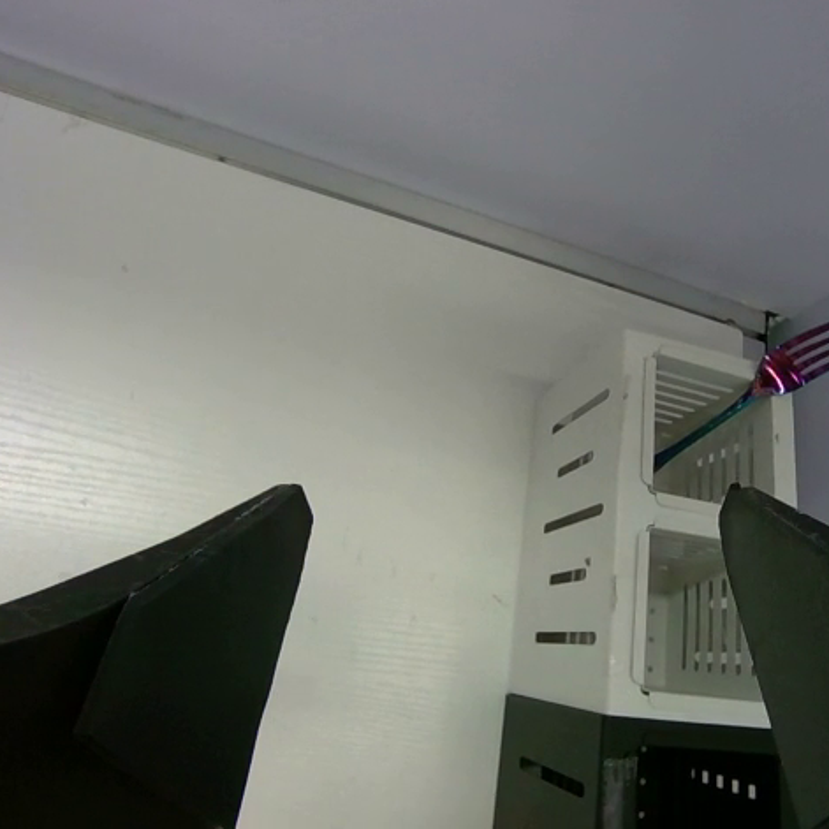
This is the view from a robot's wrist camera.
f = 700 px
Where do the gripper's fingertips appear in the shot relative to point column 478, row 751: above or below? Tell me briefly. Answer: The gripper's fingertips appear above point column 478, row 751 in the shot.
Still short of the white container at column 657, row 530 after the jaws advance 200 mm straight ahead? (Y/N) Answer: N
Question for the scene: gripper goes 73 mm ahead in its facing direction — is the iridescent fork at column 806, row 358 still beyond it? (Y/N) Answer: Y
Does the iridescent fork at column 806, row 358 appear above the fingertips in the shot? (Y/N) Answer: Y.
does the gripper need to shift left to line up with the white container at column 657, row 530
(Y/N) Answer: N
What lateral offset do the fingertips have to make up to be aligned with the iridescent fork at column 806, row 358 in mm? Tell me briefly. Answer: Looks like 158 mm to the right.
